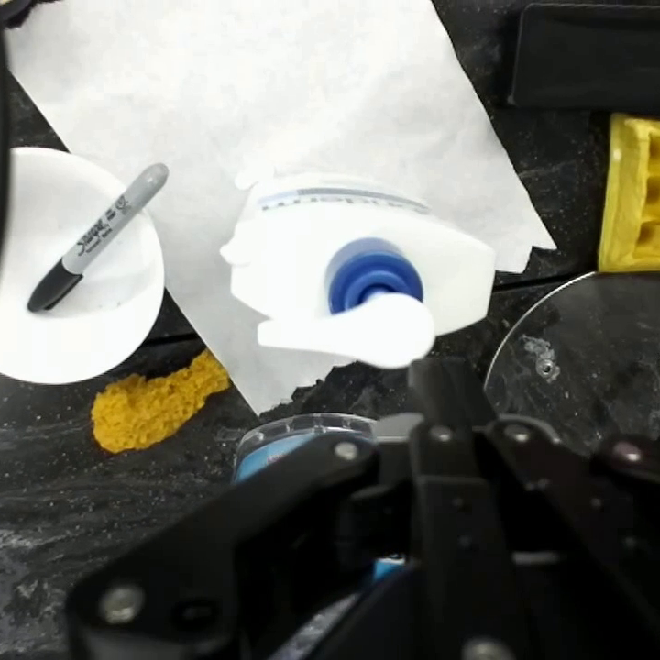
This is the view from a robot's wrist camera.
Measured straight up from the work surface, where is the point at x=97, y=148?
0.0 centimetres

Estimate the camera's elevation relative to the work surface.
37.7 centimetres

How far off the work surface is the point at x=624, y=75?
2.7 centimetres

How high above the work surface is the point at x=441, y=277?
14.5 centimetres

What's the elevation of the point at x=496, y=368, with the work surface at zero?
0.0 centimetres

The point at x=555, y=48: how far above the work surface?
2.7 centimetres

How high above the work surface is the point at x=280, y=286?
14.3 centimetres

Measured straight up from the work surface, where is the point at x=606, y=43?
2.8 centimetres

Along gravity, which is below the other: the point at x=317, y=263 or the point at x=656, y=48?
the point at x=656, y=48

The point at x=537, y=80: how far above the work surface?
2.6 centimetres

